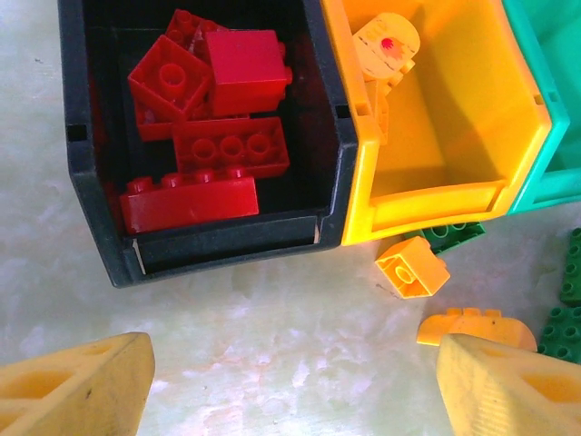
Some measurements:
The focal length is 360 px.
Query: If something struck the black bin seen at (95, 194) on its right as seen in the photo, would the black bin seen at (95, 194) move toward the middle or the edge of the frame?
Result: the edge
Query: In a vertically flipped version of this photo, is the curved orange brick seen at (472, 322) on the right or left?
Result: right
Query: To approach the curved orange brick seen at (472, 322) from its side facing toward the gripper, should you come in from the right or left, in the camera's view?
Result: left
